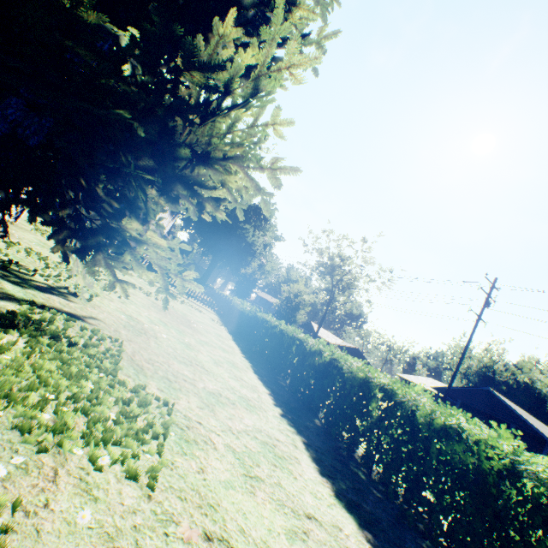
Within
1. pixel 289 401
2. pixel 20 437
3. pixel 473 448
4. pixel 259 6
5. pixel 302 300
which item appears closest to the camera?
pixel 20 437

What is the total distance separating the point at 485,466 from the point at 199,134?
234 inches

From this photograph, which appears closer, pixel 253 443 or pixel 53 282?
pixel 253 443

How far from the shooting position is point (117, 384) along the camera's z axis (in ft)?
10.6

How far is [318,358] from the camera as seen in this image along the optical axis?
7.93 m

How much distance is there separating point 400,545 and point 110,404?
3803 mm

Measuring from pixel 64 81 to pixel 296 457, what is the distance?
5.86 m

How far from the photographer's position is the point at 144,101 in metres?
3.57

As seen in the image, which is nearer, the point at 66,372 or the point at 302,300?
the point at 66,372

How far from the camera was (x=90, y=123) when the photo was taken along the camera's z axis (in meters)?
3.45

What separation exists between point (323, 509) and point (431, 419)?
2.32 meters

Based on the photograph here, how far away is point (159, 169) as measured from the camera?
4.09m

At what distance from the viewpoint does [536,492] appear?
2.88m

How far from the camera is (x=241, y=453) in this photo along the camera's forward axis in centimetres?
331

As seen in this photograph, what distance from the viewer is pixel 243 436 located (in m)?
3.79

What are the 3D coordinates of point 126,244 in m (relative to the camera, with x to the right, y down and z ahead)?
(-2.44, -0.49, 4.53)

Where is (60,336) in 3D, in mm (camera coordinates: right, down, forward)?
(-2645, 779, 3393)

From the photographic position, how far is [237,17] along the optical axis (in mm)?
4078

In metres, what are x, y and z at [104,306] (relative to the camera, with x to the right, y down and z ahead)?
(-3.77, 0.71, 6.07)

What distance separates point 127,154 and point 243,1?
3.08 metres

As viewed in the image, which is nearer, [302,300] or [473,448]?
[473,448]

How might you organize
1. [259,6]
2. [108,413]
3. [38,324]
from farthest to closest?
[259,6], [38,324], [108,413]

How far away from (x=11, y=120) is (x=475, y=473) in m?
7.91
